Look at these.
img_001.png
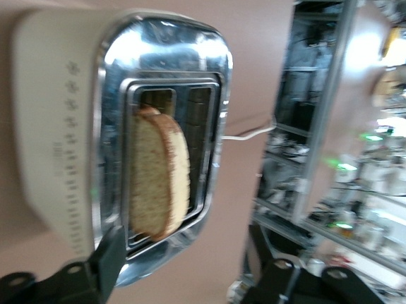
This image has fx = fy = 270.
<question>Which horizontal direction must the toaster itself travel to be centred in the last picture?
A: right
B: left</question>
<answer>A</answer>
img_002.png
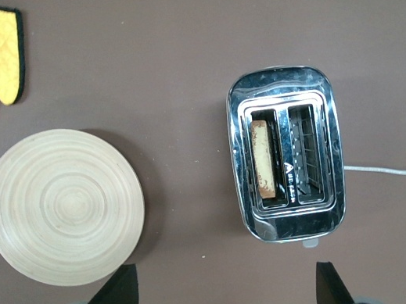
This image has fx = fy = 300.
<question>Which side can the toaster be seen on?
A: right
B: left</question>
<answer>A</answer>
